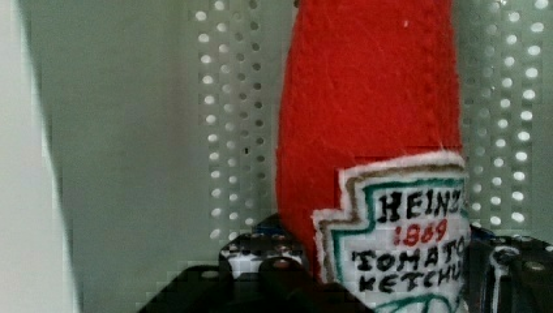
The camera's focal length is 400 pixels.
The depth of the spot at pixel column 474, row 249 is 130 millimetres.
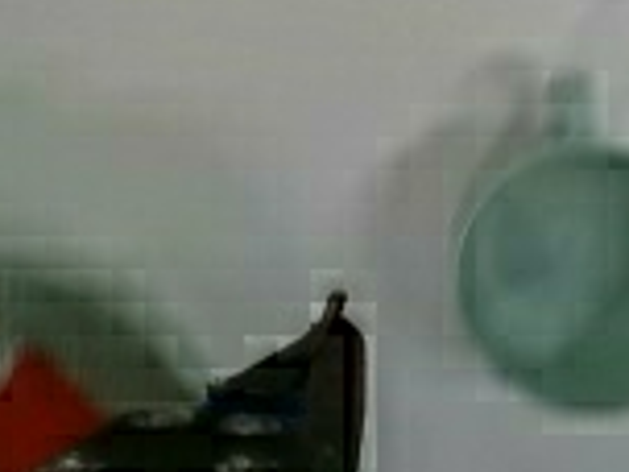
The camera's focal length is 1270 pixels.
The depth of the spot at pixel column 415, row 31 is 565 millimetres.
